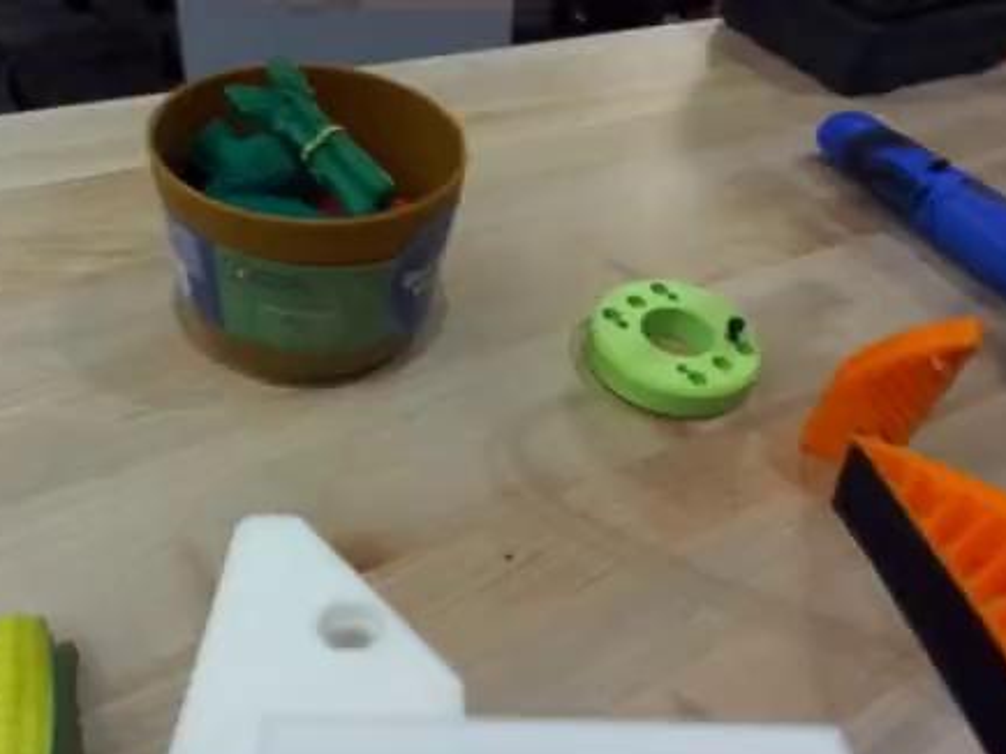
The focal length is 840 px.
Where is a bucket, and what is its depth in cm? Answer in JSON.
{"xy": [308, 290], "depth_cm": 35.3}
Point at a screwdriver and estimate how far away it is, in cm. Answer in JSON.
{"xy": [1002, 241], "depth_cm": 50.4}
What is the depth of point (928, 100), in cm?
71.9
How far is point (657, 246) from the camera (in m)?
0.52
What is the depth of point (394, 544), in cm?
34.6
